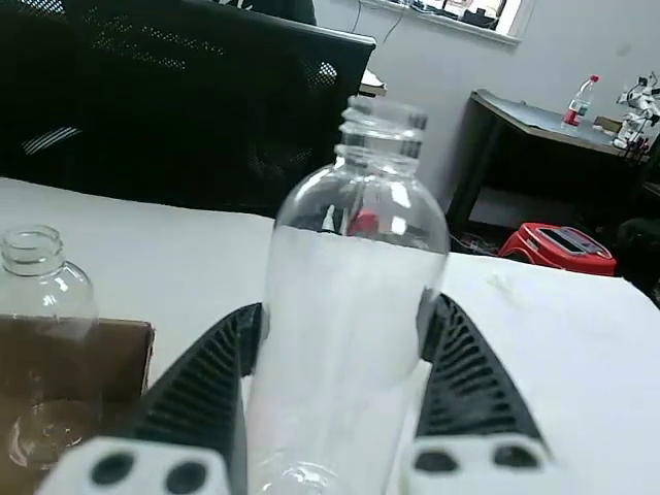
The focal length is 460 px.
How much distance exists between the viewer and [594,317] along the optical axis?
0.47 metres

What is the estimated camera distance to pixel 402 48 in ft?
5.84

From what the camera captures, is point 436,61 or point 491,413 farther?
point 436,61

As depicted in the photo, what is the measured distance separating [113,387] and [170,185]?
0.37 m

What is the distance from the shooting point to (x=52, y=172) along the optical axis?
53.9cm

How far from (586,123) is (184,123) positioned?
6.198 ft

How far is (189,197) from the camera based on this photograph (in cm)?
57.3

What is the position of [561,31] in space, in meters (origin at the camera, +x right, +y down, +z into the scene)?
(0.859, -0.838, 1.804)

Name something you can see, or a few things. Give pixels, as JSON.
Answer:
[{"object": "bottle", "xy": [351, 299]}]

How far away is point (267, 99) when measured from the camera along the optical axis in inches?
19.52

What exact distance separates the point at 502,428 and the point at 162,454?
5.8 centimetres

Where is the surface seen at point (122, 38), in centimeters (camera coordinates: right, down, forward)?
(-20.6, -19.9, 44.4)

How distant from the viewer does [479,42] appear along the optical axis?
70.73 inches

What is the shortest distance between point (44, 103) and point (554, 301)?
0.57m

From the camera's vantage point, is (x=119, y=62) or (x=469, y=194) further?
(x=469, y=194)

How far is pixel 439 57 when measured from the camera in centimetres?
180.8

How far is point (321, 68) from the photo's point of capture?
0.46 m

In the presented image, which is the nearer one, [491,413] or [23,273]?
[491,413]
